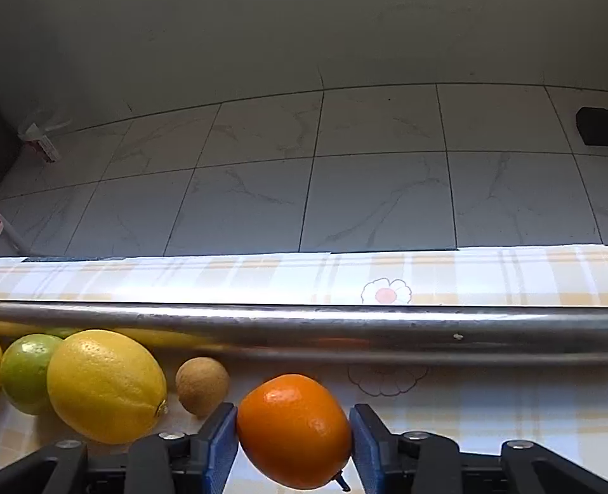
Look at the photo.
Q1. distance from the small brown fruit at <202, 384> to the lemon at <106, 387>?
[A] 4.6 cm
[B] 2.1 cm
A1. A

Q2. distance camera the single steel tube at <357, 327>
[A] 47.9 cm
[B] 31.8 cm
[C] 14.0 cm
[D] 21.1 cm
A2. D

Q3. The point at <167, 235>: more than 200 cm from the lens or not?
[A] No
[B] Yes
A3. A

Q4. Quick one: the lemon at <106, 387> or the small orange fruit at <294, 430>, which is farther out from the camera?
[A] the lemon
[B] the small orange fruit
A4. A

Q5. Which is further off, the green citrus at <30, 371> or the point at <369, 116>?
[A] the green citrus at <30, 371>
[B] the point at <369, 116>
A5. B

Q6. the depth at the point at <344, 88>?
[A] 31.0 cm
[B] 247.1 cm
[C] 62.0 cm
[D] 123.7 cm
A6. D

